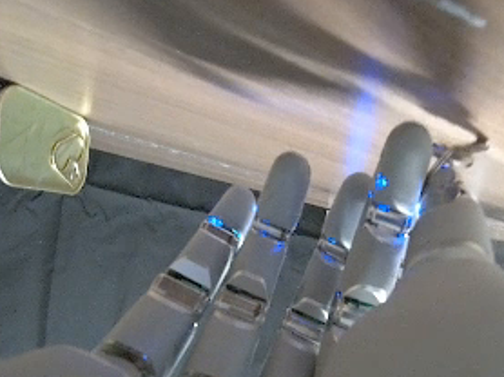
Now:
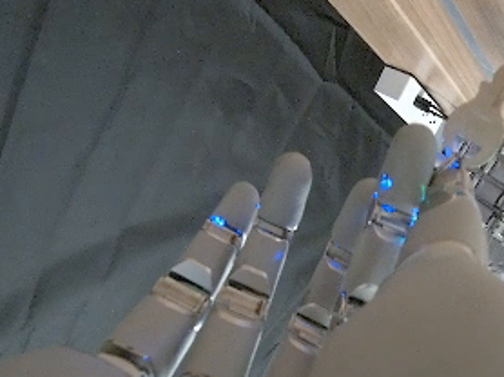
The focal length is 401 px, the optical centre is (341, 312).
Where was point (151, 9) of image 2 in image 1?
[124, 255]
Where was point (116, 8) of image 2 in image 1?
[99, 265]
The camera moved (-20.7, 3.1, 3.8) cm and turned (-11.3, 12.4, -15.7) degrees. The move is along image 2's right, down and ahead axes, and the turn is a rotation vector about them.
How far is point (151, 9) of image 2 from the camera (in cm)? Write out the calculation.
Same point in image 1: (124, 255)
Lens distortion: small, but non-square pixels can throw off triangulation
Depth ≈ 52.3 cm
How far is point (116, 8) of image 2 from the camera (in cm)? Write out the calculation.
Same point in image 1: (99, 265)
Lens distortion: small, but non-square pixels can throw off triangulation
Depth ≈ 49.9 cm
